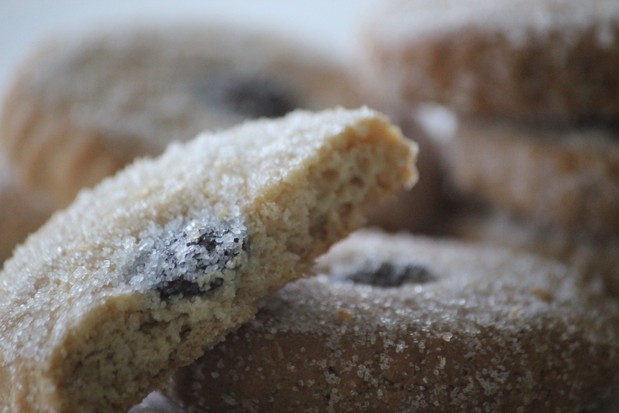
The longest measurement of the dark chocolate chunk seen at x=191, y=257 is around 13mm.
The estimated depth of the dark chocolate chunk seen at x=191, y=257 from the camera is 97mm.
